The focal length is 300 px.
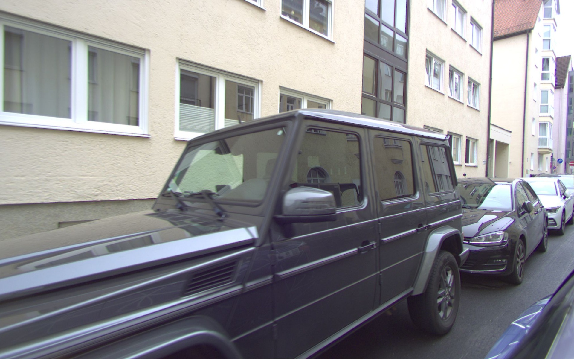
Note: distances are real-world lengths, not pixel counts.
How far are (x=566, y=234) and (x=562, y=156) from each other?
127 feet

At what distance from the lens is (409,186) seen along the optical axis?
2.65 m

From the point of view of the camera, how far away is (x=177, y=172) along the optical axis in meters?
2.69

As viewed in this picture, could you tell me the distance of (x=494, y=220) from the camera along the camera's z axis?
4136 millimetres

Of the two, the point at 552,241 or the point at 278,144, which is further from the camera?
the point at 552,241

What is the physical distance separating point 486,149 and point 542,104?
642 inches

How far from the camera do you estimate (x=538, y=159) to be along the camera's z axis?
2528 cm

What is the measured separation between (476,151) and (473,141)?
0.54 metres

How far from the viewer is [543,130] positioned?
86.3 ft

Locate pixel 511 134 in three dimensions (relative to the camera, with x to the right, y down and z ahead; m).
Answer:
(14.76, -2.57, 19.14)

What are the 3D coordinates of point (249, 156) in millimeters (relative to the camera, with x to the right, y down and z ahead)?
(-370, -209, 3265)

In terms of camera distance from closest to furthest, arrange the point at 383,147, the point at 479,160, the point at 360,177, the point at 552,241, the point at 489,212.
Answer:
the point at 383,147, the point at 360,177, the point at 489,212, the point at 552,241, the point at 479,160

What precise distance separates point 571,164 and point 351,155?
53.0 m

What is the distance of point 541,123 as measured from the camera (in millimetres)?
25620

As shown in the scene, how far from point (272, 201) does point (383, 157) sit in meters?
1.32

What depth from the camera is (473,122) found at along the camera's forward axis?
14.4m

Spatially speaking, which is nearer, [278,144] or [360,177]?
[360,177]

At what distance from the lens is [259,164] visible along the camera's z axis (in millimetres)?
3156

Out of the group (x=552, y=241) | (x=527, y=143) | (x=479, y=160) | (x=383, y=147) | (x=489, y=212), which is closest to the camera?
(x=383, y=147)

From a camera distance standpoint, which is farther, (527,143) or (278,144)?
(527,143)

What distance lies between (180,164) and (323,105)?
1490 mm

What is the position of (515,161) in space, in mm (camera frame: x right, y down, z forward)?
(18540, -1105, 23647)

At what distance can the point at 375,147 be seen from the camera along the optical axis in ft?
7.32
